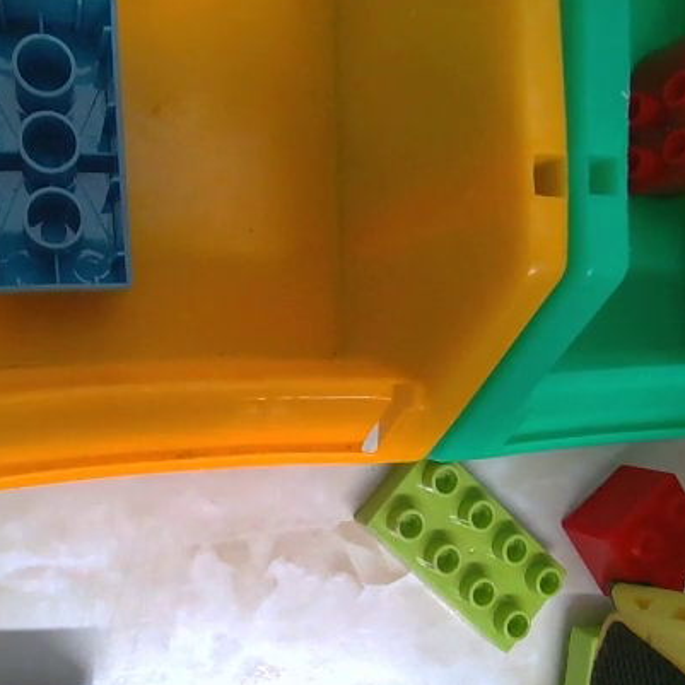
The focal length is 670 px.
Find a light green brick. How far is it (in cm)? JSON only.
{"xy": [444, 526], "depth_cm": 19.2}
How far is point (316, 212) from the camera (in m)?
0.183
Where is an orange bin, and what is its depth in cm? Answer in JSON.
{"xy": [345, 144], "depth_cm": 17.9}
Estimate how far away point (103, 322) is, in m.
0.169
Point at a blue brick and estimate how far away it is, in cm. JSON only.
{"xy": [41, 45], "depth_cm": 14.1}
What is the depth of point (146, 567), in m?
0.179
